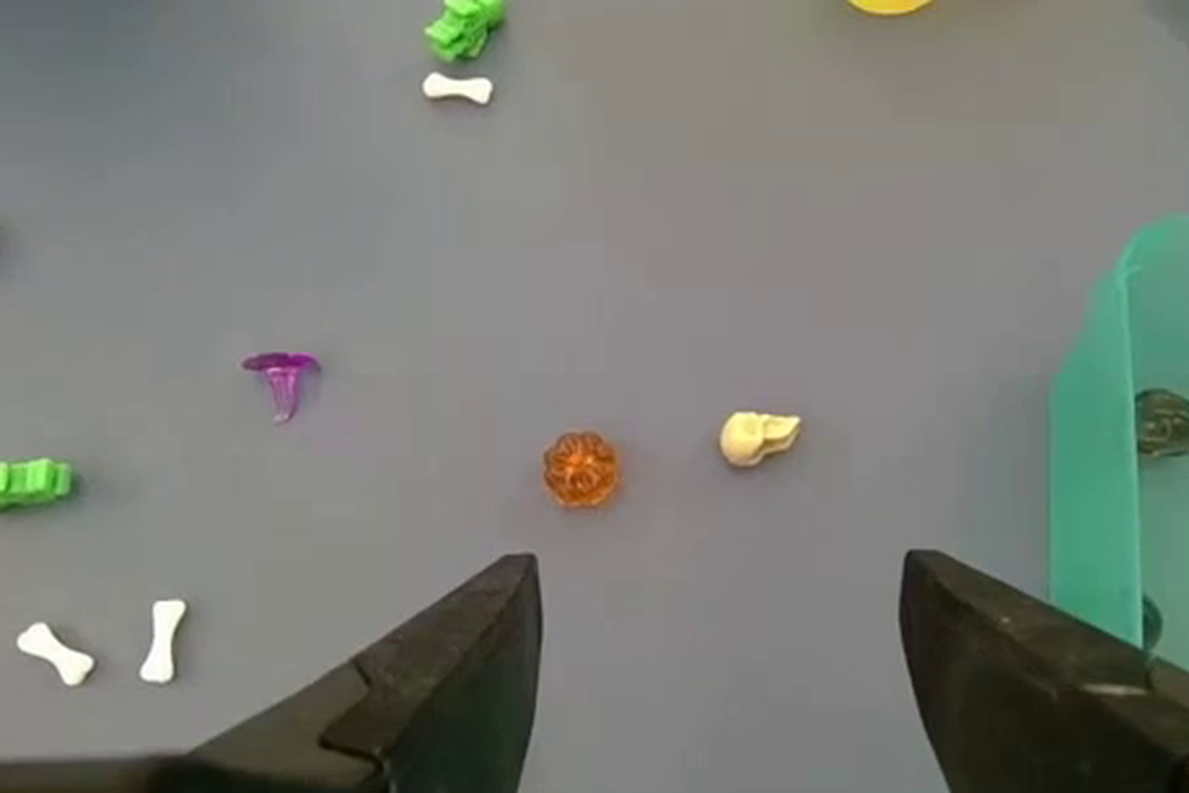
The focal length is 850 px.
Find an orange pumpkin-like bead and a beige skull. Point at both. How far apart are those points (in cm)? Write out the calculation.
Orange pumpkin-like bead: pixel (584, 465), depth ≈ 25.8 cm
Beige skull: pixel (757, 436), depth ≈ 25.3 cm
Difference across the image ≈ 5.3 cm
Depth difference = 25.8 − 25.3 = 0.5 cm
Total distance = √(difference across the image² + depth difference²) = √(5.3² + 0.5²) = 5.3 cm
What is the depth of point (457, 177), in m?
0.305
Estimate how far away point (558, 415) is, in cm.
27.4
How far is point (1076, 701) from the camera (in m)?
0.070
